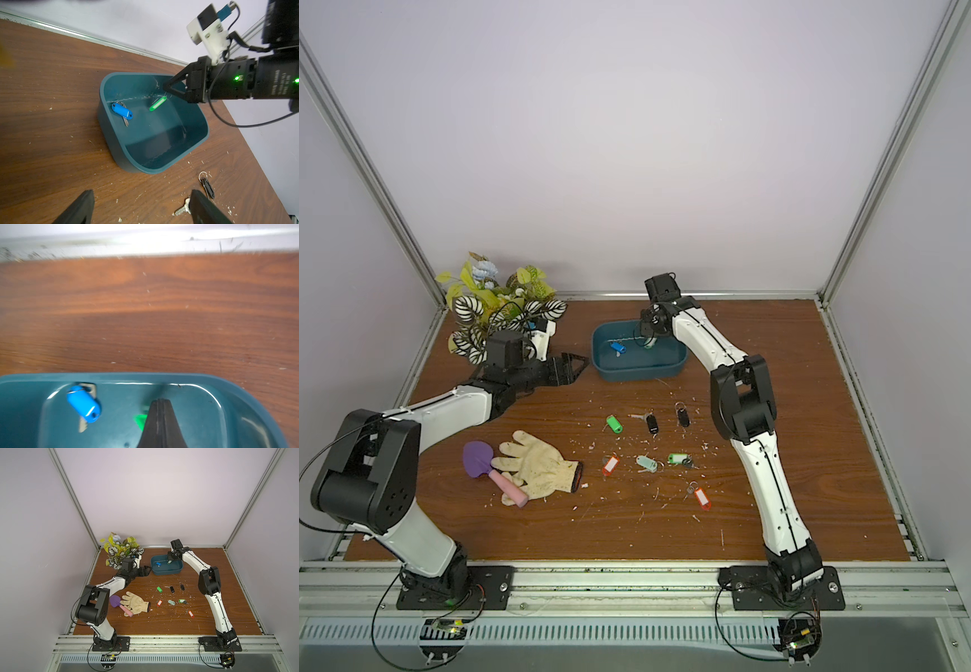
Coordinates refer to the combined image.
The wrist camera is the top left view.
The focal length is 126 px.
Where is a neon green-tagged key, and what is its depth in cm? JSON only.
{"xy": [157, 103], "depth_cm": 31.6}
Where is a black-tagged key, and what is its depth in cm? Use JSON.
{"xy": [208, 187], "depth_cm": 30.8}
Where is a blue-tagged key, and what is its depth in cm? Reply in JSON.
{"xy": [121, 113], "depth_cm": 26.0}
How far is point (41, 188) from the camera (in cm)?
15.5
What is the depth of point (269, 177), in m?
0.56
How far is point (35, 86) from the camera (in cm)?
20.4
